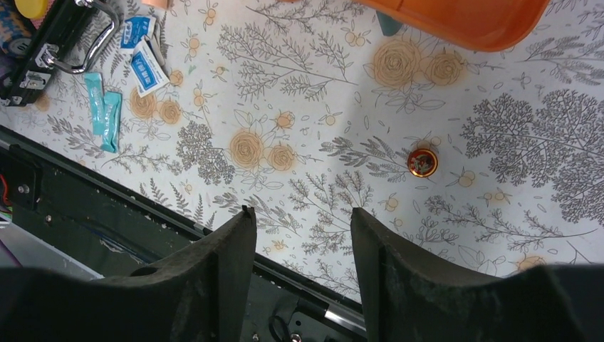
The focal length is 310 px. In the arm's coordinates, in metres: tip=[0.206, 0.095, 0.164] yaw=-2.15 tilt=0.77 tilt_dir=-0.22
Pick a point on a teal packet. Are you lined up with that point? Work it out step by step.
Teal packet: at (112, 96)
Spot straight below the gripper: (358, 168)
Error right in the image ≈ -0.302 m
Error up in the image ≈ 0.078 m
Image right, in the arm's axes = (cos(yaw), sin(yaw)) = (cos(-2.15), sin(-2.15)) = (-0.547, -0.837)
Image up, in the arm's axes = (-sin(yaw), cos(yaw)) = (0.837, -0.547)
Move = error right · image right + error up · image up = -0.302 · (-0.547, -0.837) + 0.078 · (0.837, -0.547) = (0.230, 0.210) m
Goal = tip + move = (0.206, 0.095) + (0.230, 0.210) = (0.436, 0.305) m
Distance to move = √(0.230² + 0.210²) = 0.311 m
Lined up (within 0.02 m)? 0.311 ≥ 0.02, so no
